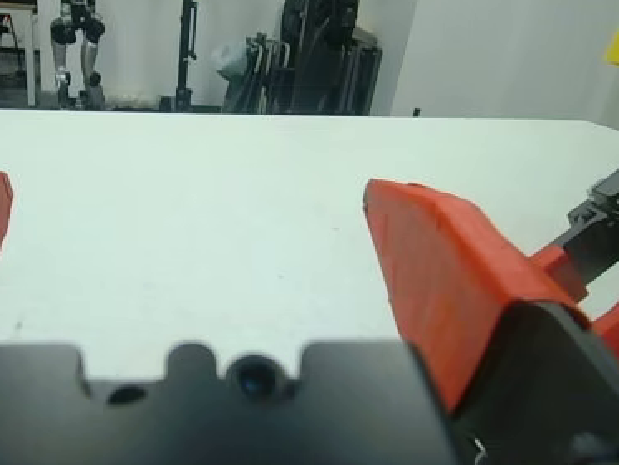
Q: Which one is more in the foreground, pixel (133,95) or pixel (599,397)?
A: pixel (599,397)
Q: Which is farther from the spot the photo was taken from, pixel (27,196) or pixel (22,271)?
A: pixel (27,196)
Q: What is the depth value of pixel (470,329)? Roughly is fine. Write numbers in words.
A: nine centimetres
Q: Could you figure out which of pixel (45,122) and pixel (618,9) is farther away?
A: pixel (618,9)
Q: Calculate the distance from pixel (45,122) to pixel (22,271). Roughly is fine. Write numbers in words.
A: twenty-nine centimetres
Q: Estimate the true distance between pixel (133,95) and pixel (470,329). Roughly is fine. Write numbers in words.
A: two hundred thirty-six centimetres
